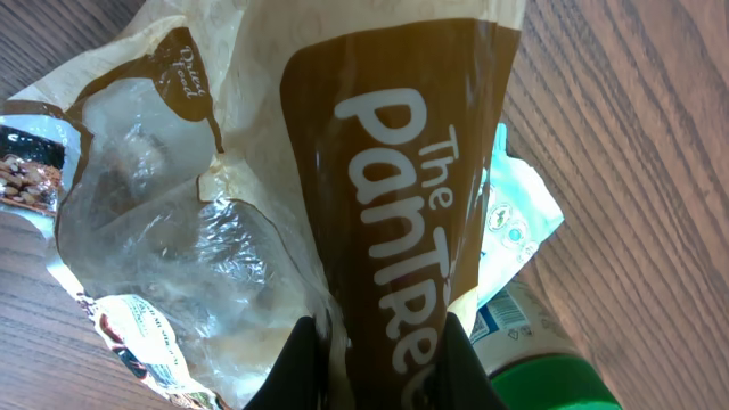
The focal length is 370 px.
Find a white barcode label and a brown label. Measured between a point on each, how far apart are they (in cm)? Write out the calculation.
White barcode label: pixel (507, 313), depth ≈ 18.4 cm
Brown label: pixel (391, 95), depth ≈ 5.8 cm
Gap in the image plane ≈ 9.7 cm
Depth gap = 18.4 - 5.8 = 12.6 cm
Straight-line distance = √(gap in the image plane² + depth gap²) = √(9.7² + 12.6²) = 15.9 cm
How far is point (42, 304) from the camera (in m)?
0.178
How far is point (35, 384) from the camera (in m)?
0.202
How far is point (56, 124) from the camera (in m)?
0.119
